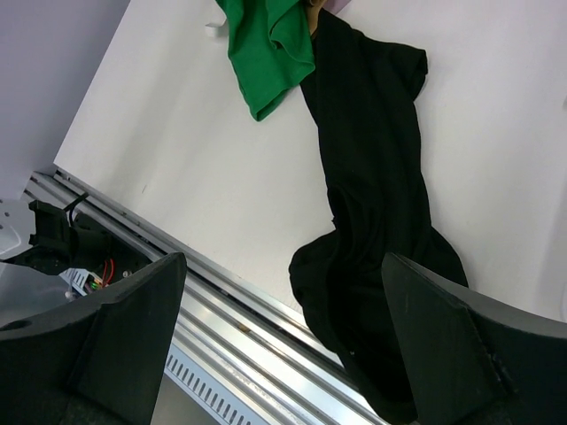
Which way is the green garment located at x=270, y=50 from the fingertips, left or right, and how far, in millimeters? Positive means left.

+19

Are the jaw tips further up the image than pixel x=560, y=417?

yes

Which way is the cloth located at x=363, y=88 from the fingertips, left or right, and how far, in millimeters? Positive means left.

-94

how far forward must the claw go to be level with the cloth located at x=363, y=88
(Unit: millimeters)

300

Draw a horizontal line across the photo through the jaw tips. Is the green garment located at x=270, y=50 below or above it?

above

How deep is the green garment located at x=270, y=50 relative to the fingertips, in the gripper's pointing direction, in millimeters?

397

